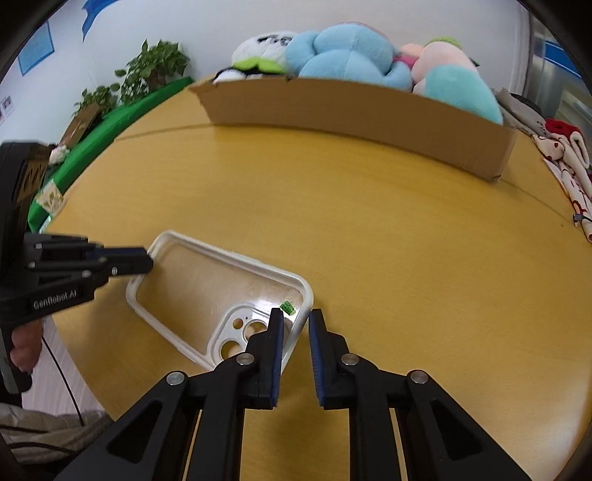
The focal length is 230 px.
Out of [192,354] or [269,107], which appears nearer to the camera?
[192,354]

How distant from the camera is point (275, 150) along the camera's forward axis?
25.3 centimetres

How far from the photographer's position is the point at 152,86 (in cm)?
88.0

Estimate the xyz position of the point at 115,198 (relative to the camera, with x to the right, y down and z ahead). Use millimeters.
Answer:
(-277, -88, 265)

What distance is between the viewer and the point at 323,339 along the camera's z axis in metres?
0.093

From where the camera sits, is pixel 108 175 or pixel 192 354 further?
pixel 108 175

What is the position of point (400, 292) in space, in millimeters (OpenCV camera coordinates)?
(74, 26, 145)

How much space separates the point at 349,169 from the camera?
220 mm

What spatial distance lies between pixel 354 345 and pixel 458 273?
10.2 cm

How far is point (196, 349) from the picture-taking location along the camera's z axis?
0.454 feet

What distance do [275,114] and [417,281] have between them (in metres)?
0.264

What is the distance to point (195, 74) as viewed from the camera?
95.8 centimetres

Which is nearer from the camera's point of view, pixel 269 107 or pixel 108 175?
pixel 269 107

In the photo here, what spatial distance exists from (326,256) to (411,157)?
0.172 metres

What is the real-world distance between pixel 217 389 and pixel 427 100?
0.266 meters

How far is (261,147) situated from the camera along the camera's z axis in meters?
0.262

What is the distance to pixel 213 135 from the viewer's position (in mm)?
309

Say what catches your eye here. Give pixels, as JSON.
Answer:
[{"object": "green board", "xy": [110, 129]}]
